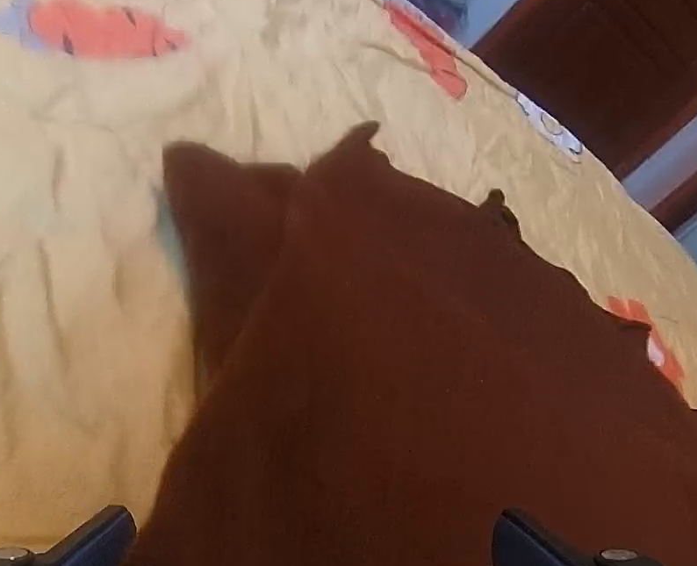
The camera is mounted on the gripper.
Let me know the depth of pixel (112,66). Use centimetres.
About 25.4 cm from the camera.
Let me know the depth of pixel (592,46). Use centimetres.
About 235.6 cm from the camera.
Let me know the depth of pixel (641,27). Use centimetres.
About 228.9 cm from the camera.
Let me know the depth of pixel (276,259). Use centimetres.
About 22.8 cm from the camera.
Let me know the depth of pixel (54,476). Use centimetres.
About 13.7 cm from the camera.
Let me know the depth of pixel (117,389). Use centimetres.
About 16.4 cm from the camera.
